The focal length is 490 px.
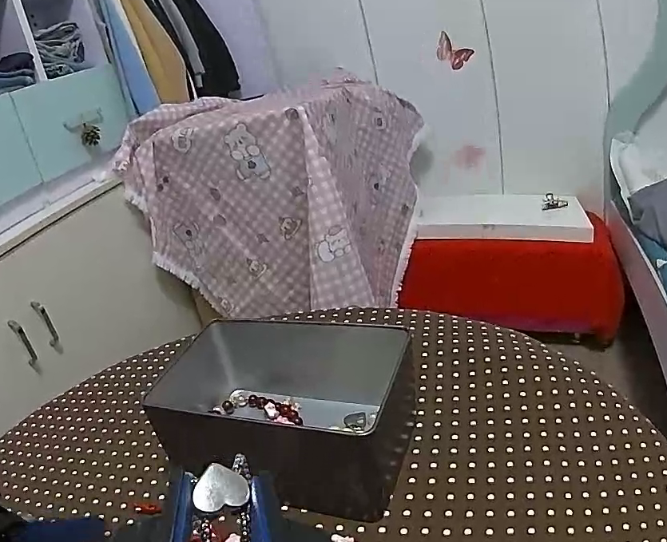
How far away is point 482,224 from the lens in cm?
142.9

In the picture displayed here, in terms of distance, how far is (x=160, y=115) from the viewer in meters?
1.178

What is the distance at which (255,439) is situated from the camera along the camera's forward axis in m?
0.242

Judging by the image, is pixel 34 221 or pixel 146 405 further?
pixel 34 221

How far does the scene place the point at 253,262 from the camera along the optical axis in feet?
3.782

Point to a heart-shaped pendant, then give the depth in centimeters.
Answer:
[221, 488], 10.8 centimeters

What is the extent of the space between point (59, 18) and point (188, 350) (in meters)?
1.278

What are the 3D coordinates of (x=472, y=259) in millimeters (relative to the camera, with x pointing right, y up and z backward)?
(409, 46, -1413)

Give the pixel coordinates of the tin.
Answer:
(291,402)

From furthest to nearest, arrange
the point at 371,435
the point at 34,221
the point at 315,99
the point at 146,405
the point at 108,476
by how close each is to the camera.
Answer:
the point at 315,99 > the point at 34,221 > the point at 108,476 > the point at 146,405 > the point at 371,435

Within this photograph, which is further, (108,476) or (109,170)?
(109,170)

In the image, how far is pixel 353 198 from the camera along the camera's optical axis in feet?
3.709

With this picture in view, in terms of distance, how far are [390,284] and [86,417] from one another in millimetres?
1117

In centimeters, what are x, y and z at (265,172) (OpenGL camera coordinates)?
(-13.9, 21.4, -105.3)

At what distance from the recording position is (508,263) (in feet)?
4.536

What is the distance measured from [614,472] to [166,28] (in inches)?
58.69

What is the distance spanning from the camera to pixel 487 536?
0.224m

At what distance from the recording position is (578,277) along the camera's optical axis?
1328mm

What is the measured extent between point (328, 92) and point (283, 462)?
3.589 feet
